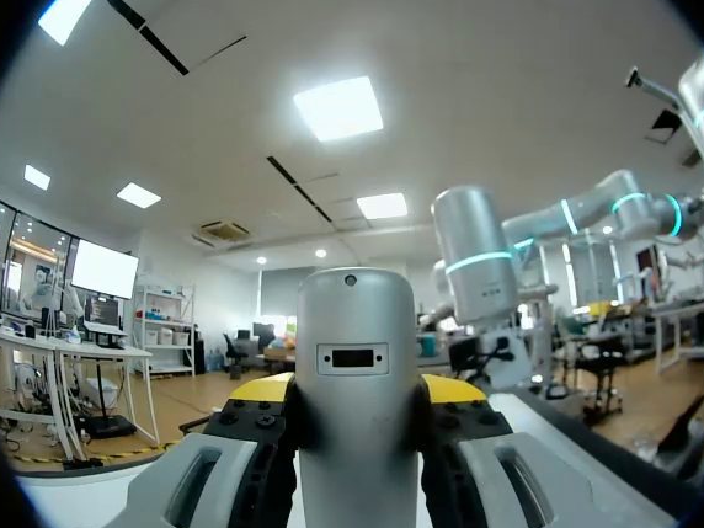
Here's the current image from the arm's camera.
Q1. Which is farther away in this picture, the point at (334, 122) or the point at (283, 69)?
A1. point at (334, 122)

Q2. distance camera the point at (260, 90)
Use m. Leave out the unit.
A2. 1.61

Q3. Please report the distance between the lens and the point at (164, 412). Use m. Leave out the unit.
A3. 1.84

